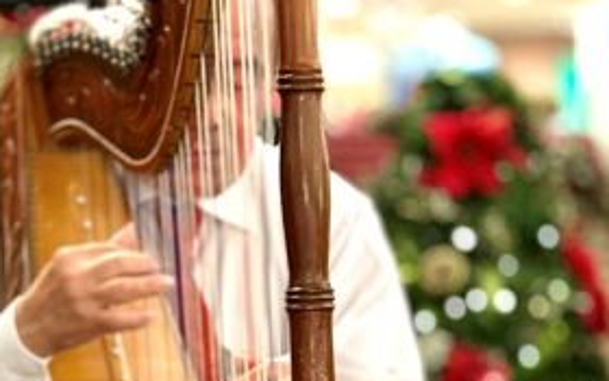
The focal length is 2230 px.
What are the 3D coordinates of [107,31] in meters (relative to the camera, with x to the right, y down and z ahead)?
(-0.21, -0.17, 2.43)

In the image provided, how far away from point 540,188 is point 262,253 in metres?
2.65

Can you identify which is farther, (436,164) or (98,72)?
(436,164)

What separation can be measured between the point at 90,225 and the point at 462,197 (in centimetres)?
197

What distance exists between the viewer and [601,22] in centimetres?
1129

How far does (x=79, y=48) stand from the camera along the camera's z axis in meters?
2.54

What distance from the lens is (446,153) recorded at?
4.53 m

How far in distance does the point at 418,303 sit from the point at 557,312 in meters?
0.29

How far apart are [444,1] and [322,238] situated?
978cm

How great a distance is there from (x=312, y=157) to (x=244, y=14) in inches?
9.3

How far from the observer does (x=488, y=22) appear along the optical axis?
37.8ft

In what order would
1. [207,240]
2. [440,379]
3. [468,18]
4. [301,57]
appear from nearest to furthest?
[301,57] < [207,240] < [440,379] < [468,18]

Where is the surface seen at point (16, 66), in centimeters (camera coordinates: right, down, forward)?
(-37, -16, 283)

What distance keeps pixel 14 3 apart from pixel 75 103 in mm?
437

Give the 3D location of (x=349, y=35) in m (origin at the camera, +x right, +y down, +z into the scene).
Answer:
(0.23, -0.79, 11.50)

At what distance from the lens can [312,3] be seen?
174cm

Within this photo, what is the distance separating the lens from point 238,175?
2.09 metres

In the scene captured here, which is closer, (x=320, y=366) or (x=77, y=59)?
(x=320, y=366)

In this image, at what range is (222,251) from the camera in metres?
2.21

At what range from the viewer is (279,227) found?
7.05 ft

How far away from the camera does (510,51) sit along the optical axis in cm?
1180

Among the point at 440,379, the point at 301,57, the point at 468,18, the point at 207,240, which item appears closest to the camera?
the point at 301,57

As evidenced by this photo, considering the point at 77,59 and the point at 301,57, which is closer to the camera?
the point at 301,57
